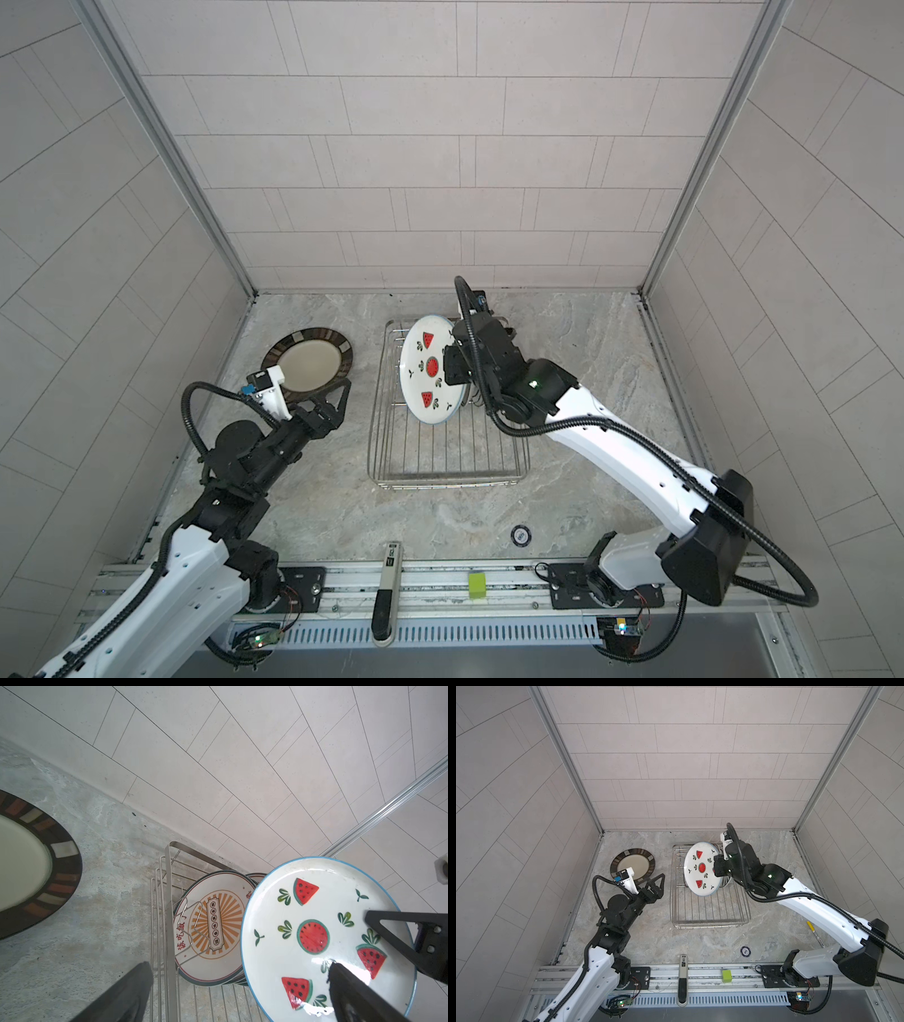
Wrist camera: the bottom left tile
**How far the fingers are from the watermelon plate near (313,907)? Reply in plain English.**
Measured at the fingertips, my distance to the watermelon plate near (313,907) is 20 cm.

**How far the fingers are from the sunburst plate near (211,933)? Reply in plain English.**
Measured at the fingertips, my distance to the sunburst plate near (211,933) is 24 cm.

